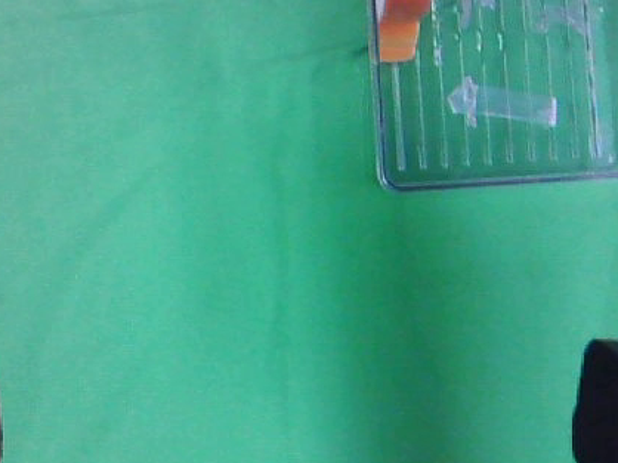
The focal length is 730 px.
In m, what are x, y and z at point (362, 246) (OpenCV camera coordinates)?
(0.028, 0.008, 0.378)

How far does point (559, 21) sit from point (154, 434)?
29.7 centimetres

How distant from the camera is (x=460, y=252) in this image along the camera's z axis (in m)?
0.379

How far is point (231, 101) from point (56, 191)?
10.2 cm

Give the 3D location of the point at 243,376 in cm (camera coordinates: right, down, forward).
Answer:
(-3.4, 7.4, 37.6)

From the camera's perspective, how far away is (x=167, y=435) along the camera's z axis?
375 mm

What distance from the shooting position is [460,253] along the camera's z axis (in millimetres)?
379

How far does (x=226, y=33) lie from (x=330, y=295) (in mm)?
147

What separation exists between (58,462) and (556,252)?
275 mm

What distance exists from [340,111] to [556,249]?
131 mm

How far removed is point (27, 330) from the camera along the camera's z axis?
375mm

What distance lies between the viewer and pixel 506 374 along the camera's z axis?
1.240ft

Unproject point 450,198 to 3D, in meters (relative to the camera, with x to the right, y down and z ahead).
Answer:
(0.073, -0.017, 0.379)

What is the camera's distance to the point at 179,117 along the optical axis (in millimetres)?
378

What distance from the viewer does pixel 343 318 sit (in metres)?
0.377

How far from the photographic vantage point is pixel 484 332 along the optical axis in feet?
1.241

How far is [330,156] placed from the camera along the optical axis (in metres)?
0.379

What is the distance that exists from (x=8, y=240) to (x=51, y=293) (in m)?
0.036
